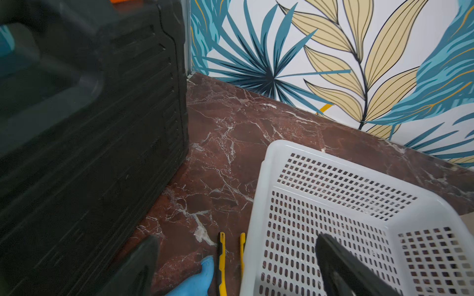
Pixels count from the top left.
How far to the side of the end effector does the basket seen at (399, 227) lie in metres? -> 0.335 to the right
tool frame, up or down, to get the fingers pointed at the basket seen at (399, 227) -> down
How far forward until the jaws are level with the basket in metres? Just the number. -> 0.173
